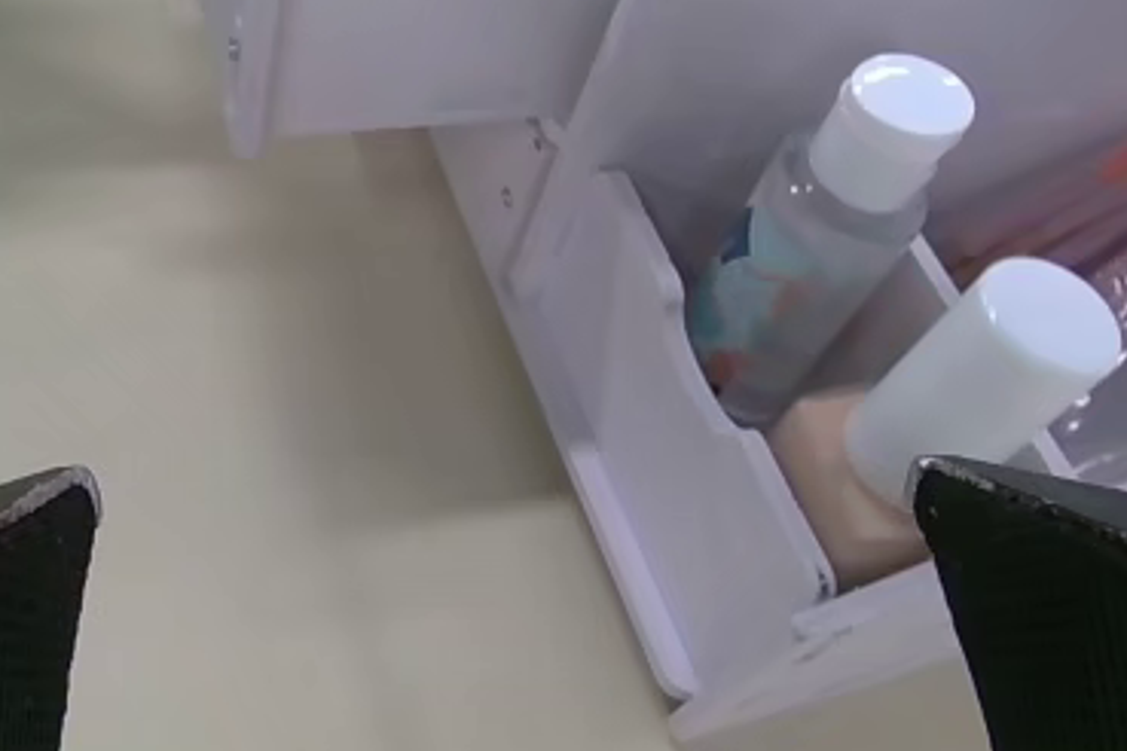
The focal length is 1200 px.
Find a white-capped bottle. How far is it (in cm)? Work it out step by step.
Position in the image: (838, 212)
Edge pixels: (758, 182), (883, 276)
Span in the image = √((883 − 758)² + (276 − 182)²) = 156 px
Real span ≈ 3.1 cm
Distance = focal length × real span ÷ span in the image = 1200 × 3.1 ÷ 156 = 23.8 cm
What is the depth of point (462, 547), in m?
0.28
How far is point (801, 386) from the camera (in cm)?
25.2
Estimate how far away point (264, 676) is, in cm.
25.1
